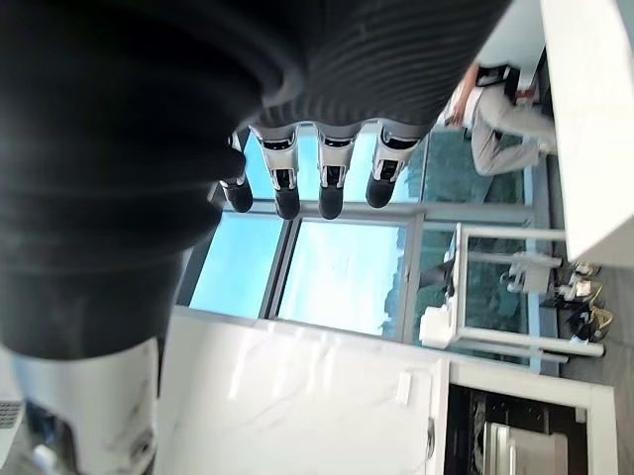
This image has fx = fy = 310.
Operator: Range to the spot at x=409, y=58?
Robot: 6.8 centimeters
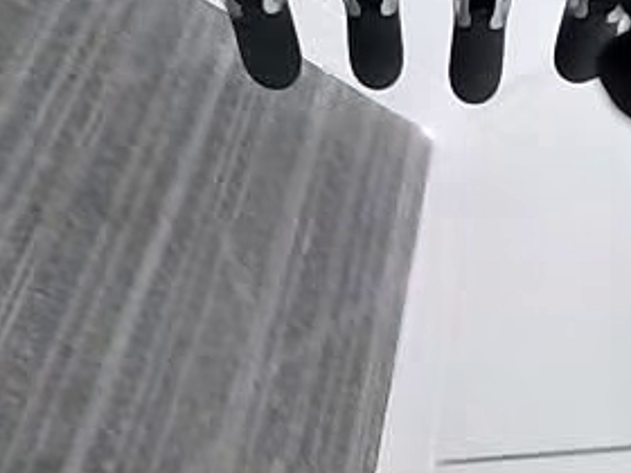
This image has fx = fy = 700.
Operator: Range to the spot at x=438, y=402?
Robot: 64.5 centimeters
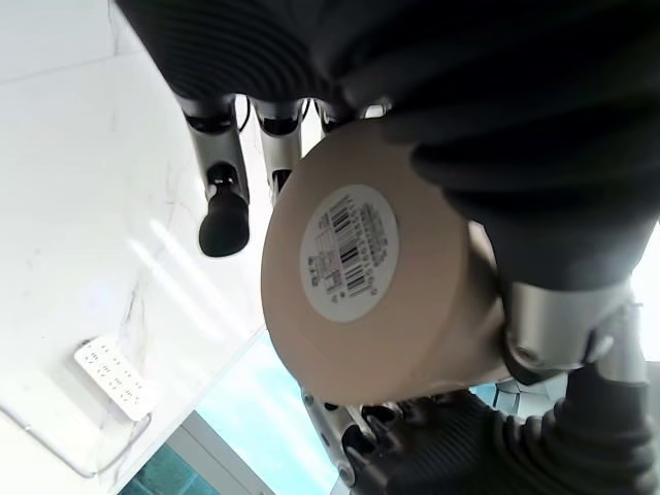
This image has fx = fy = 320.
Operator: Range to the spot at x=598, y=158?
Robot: 4.2 centimeters
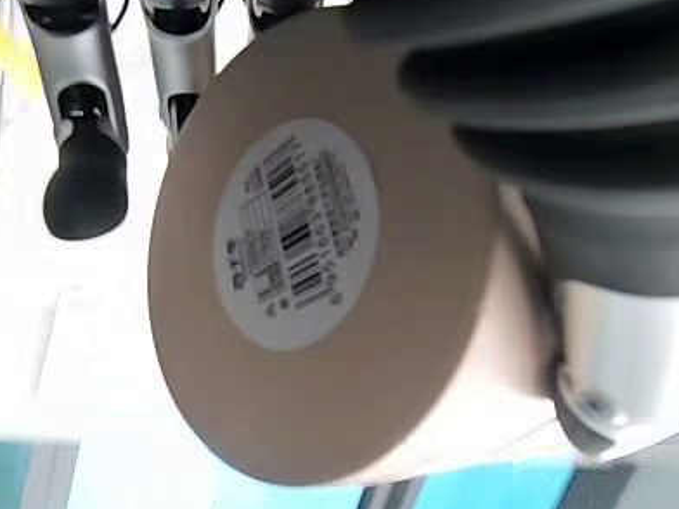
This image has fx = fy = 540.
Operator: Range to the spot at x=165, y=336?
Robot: 11.3 centimeters
